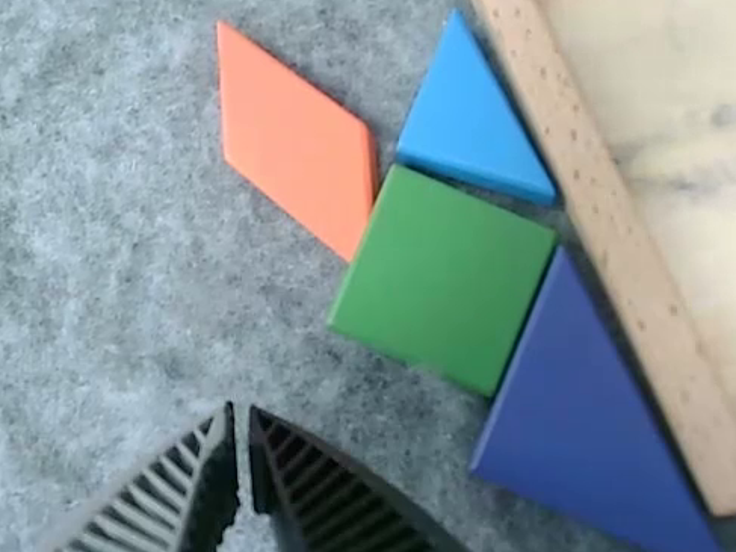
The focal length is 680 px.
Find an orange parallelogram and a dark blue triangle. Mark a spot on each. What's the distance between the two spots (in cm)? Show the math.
Orange parallelogram: pixel (295, 139), depth ≈ 13.0 cm
Dark blue triangle: pixel (590, 415), depth ≈ 11.5 cm
Gap in the image plane ≈ 7.0 cm
Depth gap = 13.0 − 11.5 = 1.5 cm
Total distance = √(gap in the image plane² + depth gap²) = √(7.0² + 1.5²) = 7.2 cm
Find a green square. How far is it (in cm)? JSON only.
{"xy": [449, 277], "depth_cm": 12.1}
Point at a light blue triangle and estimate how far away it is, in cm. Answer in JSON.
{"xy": [472, 118], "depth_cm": 12.5}
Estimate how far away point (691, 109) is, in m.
0.126
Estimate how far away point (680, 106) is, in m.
0.126
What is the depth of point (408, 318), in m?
0.122
